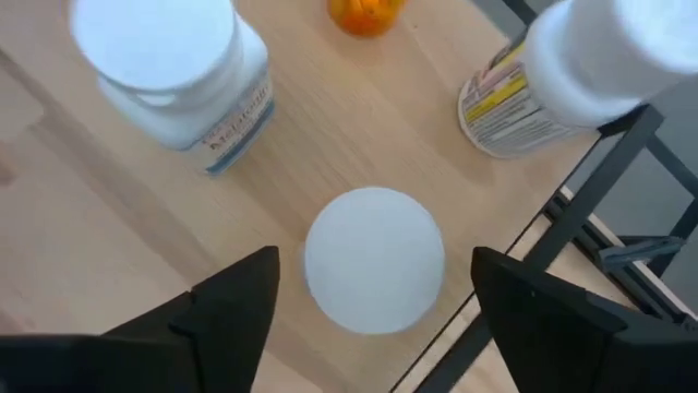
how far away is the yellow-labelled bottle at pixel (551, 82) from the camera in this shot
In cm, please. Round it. 13 centimeters
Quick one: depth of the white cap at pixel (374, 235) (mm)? 108 millimeters
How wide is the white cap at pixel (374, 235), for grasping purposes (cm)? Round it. 4 centimeters
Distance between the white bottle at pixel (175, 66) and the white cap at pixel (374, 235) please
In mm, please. 71 millimeters
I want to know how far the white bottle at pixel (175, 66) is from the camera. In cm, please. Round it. 9 centimeters
